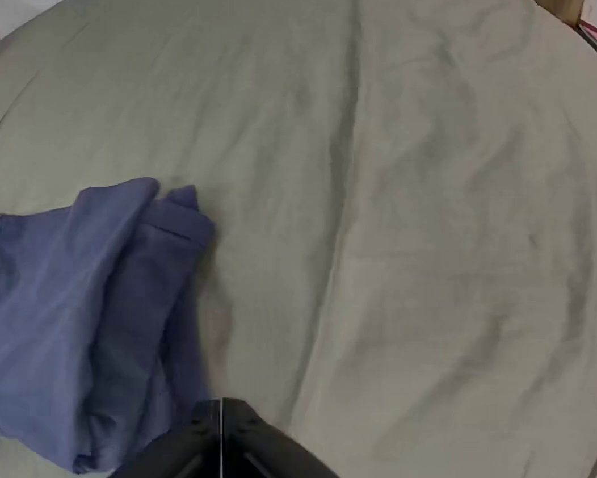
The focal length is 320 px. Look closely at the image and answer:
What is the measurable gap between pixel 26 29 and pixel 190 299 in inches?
43.21

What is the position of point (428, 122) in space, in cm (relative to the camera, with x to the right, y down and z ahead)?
(10.3, -8.9, 23.1)

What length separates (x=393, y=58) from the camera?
0.271 m

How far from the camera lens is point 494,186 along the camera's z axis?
20.4 centimetres

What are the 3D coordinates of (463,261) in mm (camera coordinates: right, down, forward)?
(100, 11, 181)

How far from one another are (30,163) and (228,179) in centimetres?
23.9

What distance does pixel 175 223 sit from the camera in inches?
7.21

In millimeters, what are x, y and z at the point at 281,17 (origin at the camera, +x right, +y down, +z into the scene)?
(-4, -257, 323)

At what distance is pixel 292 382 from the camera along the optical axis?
155 mm

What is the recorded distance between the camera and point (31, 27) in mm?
591

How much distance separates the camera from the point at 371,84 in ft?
0.830

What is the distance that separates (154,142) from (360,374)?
22.8 cm

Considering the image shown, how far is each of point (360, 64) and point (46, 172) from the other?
31.4 centimetres

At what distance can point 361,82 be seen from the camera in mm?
255

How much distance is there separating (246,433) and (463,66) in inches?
13.40

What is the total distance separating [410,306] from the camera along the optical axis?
17.1 cm

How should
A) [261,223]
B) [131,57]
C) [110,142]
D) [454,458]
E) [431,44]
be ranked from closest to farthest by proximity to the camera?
[454,458] → [261,223] → [110,142] → [431,44] → [131,57]

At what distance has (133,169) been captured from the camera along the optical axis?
0.754ft

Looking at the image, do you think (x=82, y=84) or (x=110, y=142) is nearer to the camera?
(x=110, y=142)

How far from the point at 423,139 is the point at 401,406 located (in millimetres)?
176

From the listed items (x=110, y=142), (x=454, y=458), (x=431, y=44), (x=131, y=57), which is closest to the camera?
(x=454, y=458)

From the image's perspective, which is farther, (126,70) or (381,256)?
(126,70)

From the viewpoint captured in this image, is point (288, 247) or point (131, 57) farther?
point (131, 57)
